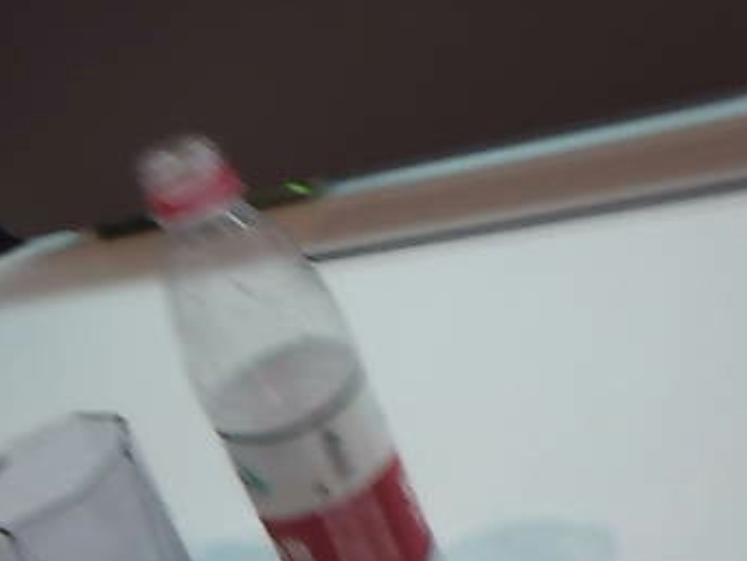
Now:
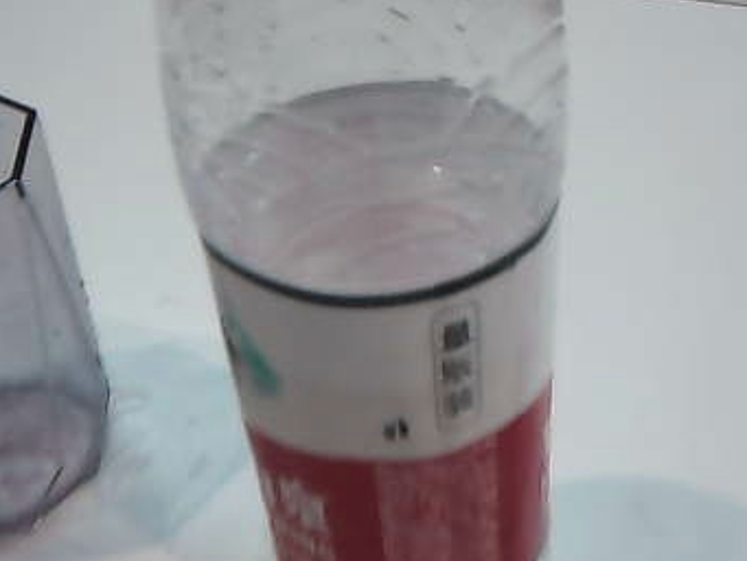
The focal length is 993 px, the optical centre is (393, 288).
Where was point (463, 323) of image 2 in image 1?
[332, 432]
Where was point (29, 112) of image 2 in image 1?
[118, 419]
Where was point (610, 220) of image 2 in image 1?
[473, 390]
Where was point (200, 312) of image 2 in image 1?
[238, 519]
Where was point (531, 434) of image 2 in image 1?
[392, 485]
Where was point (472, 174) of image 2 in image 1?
[316, 373]
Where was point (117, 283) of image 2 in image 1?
[183, 520]
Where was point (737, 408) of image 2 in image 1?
[553, 471]
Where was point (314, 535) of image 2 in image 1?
out of view
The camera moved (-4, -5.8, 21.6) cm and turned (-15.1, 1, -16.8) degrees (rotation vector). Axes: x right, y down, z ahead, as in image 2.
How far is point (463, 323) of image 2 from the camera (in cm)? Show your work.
Same point in image 1: (332, 432)
Lens distortion: small
With the camera's turn undone = (332, 432) rotated by (15.1, -1, 16.8) degrees = (314, 146)
Disparity in y = 146 - 323 = -177 px
Pixels from centre = 146 - 288 = -142 px
Depth = (focal length * move down - pixels from centre * move ahead) / disparity = (993 * (-5.8) - (-142) * 21.6) / (-177) = (-5759.4 - (-3067.2)) / (-177) = -2692.2 / (-177) = 15.2 cm
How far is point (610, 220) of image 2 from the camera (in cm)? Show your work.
Same point in image 1: (473, 390)
Lens distortion: small
With the camera's turn undone = (473, 390) rotated by (15.1, -1, 16.8) degrees = (461, 147)
Disparity in x = 461 - 610 = -149 px
Pixels from centre = 461 - 393 = 68 px
Depth = (focal length * move right - pixels from centre * move ahead) / disparity = (993 * (-4) - 68 * 21.6) / (-149) = (-3972 - 1468.8) / (-149) = -5440.8 / (-149) = 36.5 cm
